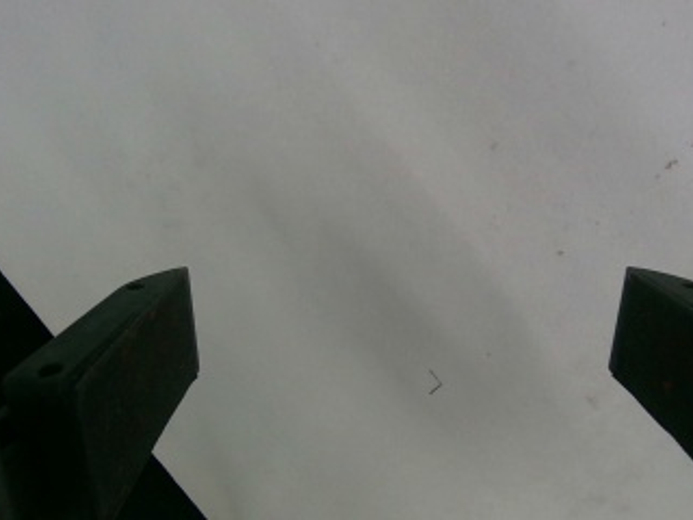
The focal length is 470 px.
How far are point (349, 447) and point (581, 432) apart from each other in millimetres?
82

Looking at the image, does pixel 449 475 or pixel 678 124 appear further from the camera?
pixel 449 475

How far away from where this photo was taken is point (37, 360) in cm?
6.3

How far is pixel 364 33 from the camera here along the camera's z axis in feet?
0.507

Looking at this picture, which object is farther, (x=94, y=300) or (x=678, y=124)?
(x=94, y=300)

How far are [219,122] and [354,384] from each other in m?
0.103

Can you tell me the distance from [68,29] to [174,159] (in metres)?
0.057

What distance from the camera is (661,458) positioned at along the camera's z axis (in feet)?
0.526

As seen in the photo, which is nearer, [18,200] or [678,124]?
[678,124]

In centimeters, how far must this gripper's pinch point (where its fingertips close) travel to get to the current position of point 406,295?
5.2

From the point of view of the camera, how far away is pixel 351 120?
0.519 feet

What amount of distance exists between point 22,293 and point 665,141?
0.760 ft

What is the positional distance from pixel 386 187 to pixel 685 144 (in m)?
0.098

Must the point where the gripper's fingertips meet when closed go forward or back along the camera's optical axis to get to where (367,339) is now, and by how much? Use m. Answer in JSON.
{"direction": "forward", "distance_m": 0.054}

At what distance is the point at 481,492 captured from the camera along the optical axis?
16.8 cm

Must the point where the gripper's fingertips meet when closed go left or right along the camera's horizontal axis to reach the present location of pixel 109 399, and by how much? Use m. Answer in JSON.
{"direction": "left", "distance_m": 0.045}

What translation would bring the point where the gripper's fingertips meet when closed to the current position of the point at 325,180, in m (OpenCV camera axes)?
(-0.019, -0.033, 0.049)

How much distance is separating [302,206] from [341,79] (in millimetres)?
45

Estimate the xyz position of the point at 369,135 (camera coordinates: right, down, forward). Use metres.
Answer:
(0.008, -0.042, 0.158)

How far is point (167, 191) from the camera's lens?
6.59 inches

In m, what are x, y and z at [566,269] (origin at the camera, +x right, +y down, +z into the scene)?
(0.074, 0.003, 0.157)

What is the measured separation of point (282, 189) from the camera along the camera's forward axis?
0.163 metres

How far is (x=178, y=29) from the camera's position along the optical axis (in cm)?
16.1

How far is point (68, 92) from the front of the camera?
167mm

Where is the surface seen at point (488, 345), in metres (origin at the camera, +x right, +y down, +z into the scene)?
(0.049, 0.030, 0.162)
